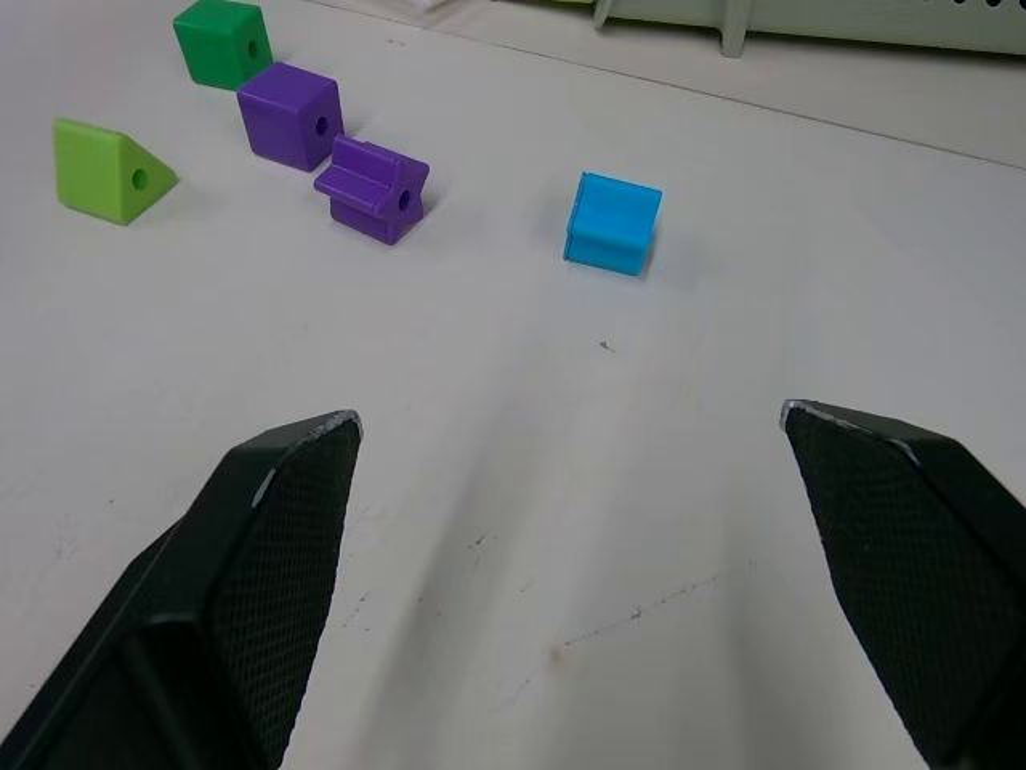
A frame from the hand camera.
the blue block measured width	29mm
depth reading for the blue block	215mm
